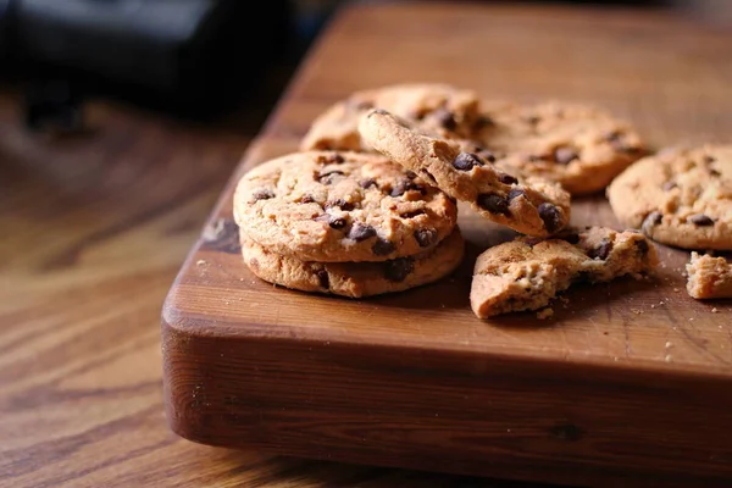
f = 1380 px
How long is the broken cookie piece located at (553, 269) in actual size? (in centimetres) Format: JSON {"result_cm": 5}
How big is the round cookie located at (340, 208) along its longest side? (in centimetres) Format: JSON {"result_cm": 6}
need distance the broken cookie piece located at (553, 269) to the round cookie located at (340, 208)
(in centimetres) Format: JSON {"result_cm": 6}
